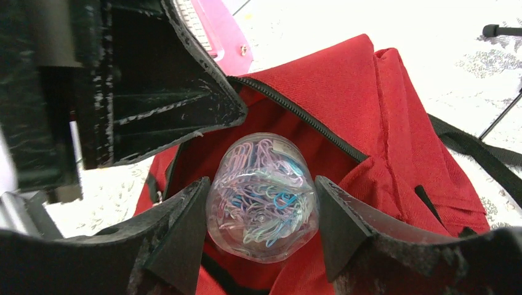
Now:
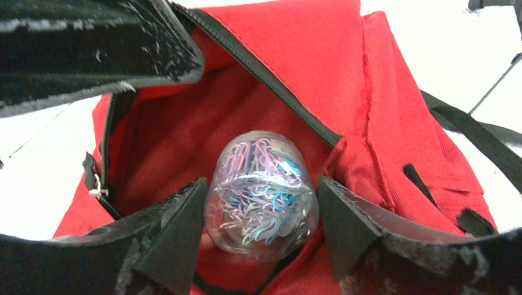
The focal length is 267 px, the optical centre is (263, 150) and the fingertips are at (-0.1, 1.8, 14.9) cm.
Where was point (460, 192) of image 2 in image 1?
[464, 210]
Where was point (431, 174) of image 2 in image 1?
[438, 194]
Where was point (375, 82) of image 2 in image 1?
[389, 113]
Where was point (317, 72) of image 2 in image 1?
[341, 106]
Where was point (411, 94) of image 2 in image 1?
[422, 124]
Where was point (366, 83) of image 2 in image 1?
[382, 114]
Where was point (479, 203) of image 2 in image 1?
[481, 222]
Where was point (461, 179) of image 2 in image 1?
[466, 199]
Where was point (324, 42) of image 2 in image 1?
[343, 82]
